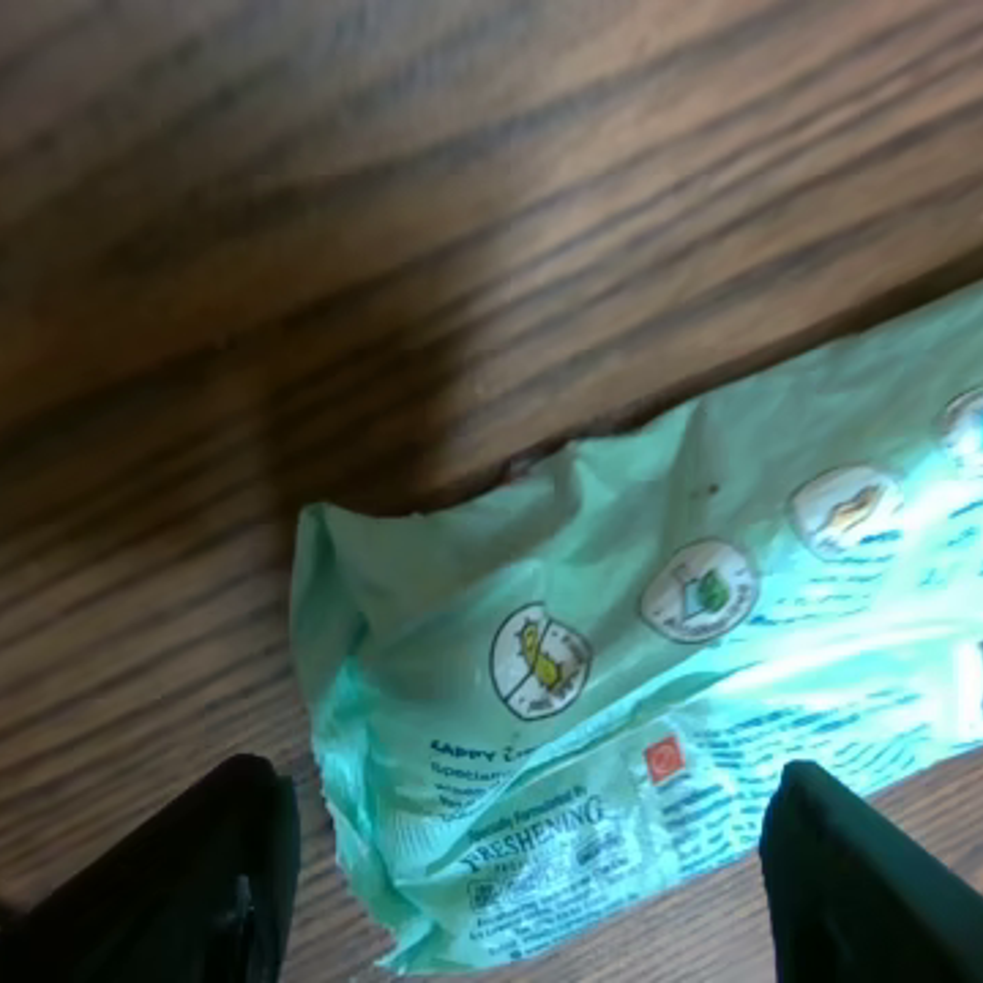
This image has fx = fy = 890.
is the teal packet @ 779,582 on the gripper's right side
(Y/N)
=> Y
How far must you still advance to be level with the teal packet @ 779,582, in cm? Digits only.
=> 2.3
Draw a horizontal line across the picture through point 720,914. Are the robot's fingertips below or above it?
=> above
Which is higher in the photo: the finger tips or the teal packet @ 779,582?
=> the teal packet @ 779,582
